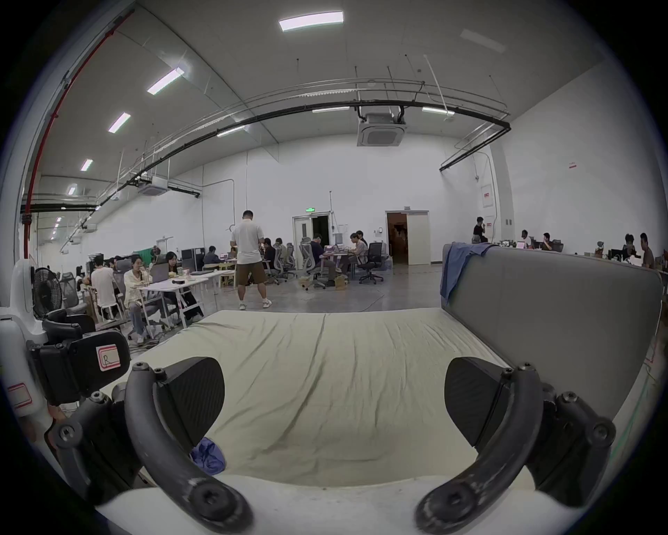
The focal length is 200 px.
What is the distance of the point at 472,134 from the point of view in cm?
530.9

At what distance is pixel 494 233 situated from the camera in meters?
5.776

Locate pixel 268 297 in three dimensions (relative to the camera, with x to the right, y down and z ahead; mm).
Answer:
(-1379, 626, 4015)

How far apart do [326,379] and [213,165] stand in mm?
10057

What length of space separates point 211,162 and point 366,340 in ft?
33.445

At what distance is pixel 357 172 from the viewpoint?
695.5 centimetres

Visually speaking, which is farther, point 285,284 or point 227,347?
point 285,284

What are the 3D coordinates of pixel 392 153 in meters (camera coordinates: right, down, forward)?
(2.308, -4.444, 6.699)

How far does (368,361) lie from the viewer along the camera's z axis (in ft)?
2.839

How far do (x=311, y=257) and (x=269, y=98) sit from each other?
4375 mm

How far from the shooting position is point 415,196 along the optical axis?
6857mm

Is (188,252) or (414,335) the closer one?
(414,335)

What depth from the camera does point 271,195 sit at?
7344 millimetres

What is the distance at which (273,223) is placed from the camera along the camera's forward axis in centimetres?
748.3

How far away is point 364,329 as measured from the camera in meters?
1.218

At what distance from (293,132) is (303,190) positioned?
234.5 cm

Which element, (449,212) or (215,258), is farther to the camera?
(449,212)
